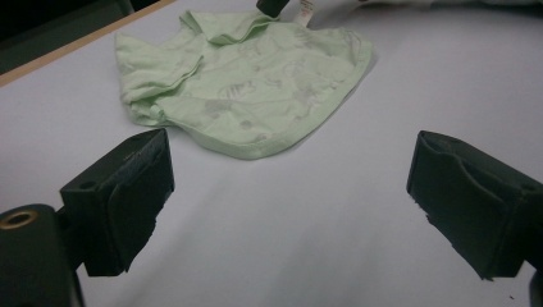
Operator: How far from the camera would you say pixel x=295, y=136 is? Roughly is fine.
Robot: 0.20 metres
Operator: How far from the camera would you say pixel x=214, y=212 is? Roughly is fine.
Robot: 0.17 metres
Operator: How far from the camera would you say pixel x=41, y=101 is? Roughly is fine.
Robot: 0.28 metres
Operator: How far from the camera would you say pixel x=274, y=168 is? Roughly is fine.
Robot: 0.18 metres
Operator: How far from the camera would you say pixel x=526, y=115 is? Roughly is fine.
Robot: 0.19 metres
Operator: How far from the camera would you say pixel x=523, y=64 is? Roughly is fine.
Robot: 0.23 metres
